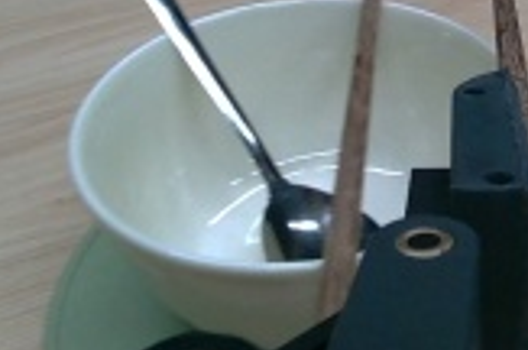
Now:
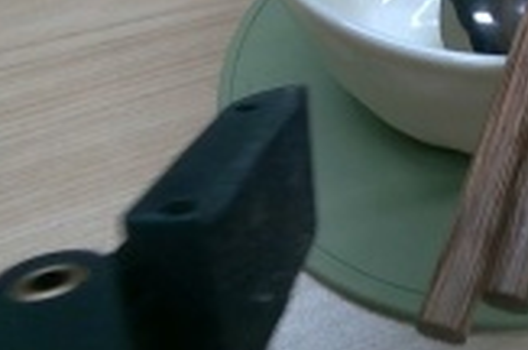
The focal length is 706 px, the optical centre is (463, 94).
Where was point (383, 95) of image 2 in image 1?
[196, 307]
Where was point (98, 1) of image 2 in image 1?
out of view
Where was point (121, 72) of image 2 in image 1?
out of view
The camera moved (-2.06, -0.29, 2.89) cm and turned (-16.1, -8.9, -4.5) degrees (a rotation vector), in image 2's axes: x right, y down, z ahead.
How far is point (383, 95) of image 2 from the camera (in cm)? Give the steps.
In image 1: (196, 307)
Lens distortion: small
Without the rotation = (196, 307) rotated by (16.1, 8.9, 4.5) degrees = (316, 82)
Parallax in x = 316 - 383 = -67 px
Pixels from centre = 316 - 463 = -147 px
Depth = (focal length * move right - pixels from centre * move ahead) / parallax = (706 * (-2.06) - (-147) * 2.89) / (-67) = (-1454.36 - (-424.83)) / (-67) = -1029.53 / (-67) = 15.4 cm
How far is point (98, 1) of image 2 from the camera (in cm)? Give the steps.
In image 1: out of view, so can't triangulate
Depth ≈ 23.5 cm
